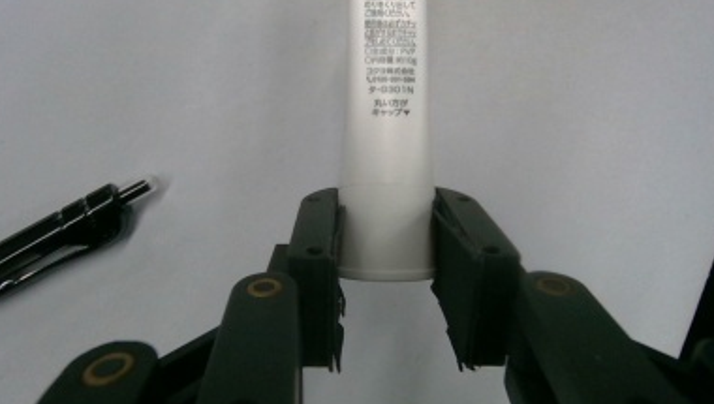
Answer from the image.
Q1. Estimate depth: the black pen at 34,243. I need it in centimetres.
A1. 11.5

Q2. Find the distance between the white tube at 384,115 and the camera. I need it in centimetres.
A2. 8.3

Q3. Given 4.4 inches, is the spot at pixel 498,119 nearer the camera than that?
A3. Nope

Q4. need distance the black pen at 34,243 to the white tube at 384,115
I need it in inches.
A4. 4.3

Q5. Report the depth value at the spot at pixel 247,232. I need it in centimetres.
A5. 13.4

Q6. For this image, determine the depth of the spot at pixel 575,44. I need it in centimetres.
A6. 16.0

